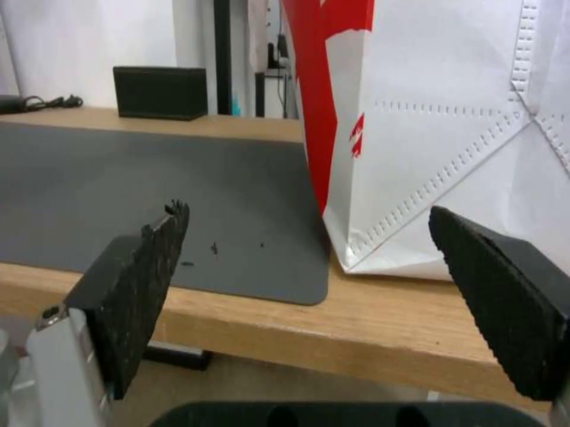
| more distant: point (x=404, y=290) or point (x=493, y=148) | point (x=404, y=290) |
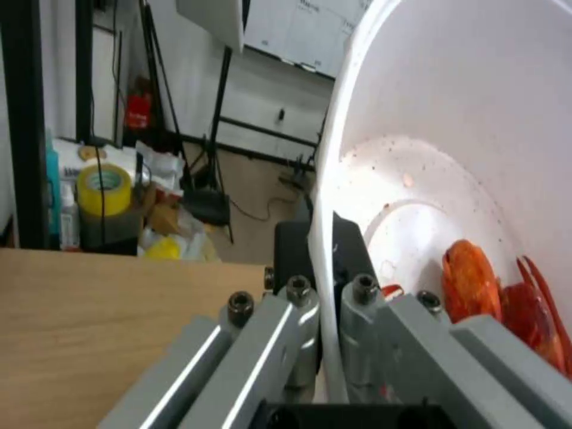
| more distant: the bowl at (x=453, y=148) or point (x=311, y=27) | point (x=311, y=27) |
